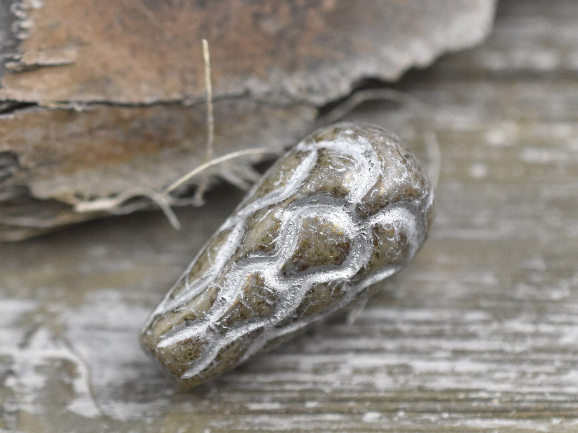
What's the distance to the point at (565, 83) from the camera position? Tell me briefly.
The point at (565, 83) is at a depth of 0.059 m.
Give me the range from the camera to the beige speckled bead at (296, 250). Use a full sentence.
The beige speckled bead at (296, 250) appears at a camera distance of 0.046 m.
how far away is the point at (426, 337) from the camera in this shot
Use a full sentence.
The camera sees the point at (426, 337) at a depth of 0.052 m.
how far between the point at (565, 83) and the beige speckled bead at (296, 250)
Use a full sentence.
Taking depth into account, the point at (565, 83) and the beige speckled bead at (296, 250) are 0.027 m apart.
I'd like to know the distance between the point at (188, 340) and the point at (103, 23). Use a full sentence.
The distance of the point at (188, 340) from the point at (103, 23) is about 0.021 m.
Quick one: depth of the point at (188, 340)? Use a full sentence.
The camera is separated from the point at (188, 340) by 0.046 m.
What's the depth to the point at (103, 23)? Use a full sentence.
The estimated depth of the point at (103, 23) from the camera is 0.050 m.
